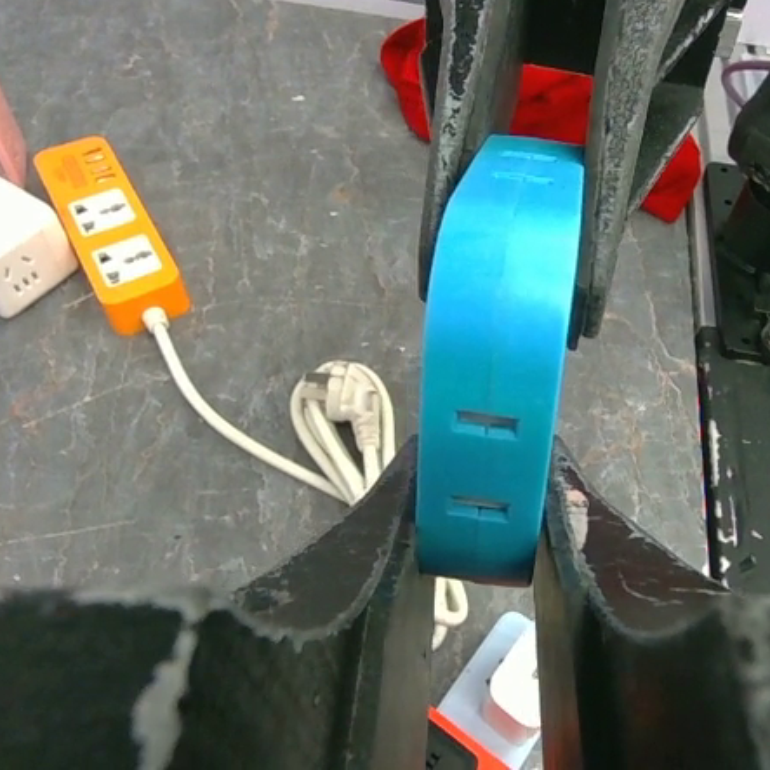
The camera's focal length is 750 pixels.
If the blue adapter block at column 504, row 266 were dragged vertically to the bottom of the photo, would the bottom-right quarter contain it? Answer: Yes.
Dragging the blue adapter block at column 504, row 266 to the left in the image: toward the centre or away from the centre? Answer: Toward the centre.
